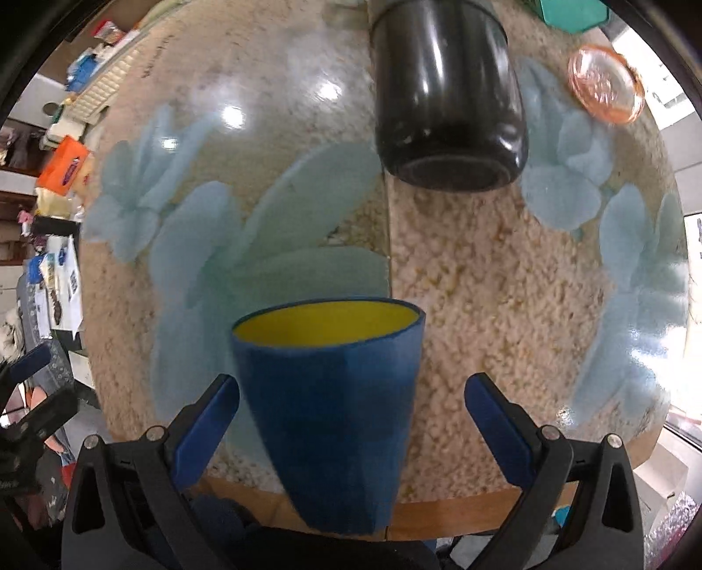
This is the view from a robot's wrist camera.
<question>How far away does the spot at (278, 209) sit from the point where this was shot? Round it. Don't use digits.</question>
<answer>Fourteen centimetres.</answer>
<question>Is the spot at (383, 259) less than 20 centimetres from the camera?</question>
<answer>Yes.</answer>
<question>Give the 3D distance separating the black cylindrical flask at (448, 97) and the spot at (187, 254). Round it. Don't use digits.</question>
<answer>Seventeen centimetres.</answer>
